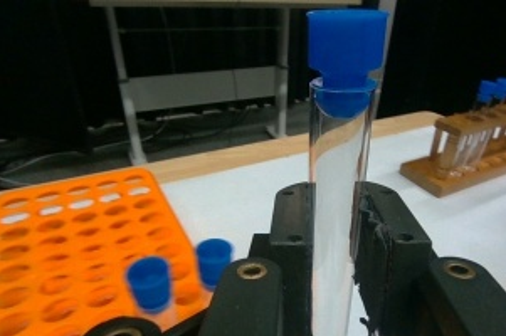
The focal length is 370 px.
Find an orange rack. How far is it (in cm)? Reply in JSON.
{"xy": [73, 227], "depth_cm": 26.7}
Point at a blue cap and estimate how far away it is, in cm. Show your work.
Position in the image: (147, 273)
Edge pixels: (146, 257), (151, 311)
Span in pixels = √((151 - 146)² + (311 - 257)²) = 54 px
Physical span ≈ 2.1 cm
Depth = focal length · physical span / span in pixels = 370 · 2.1 / 54 = 14.4 cm
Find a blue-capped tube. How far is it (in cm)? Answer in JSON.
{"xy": [347, 31], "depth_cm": 5.8}
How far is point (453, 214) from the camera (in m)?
0.402
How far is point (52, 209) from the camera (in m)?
0.291
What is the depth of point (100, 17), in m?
1.481
